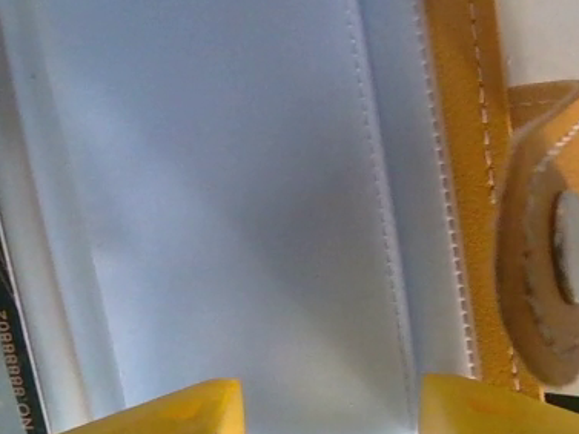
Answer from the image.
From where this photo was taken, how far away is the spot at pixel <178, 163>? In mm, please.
Close to 99 mm.
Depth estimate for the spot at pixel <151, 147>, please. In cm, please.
10.0 cm from the camera.
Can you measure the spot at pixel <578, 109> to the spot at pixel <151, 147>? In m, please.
It comes to 0.066 m.
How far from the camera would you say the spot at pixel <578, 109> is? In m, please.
About 0.084 m from the camera.
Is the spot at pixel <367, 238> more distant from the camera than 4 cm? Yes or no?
yes
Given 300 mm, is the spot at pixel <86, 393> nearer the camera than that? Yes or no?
yes
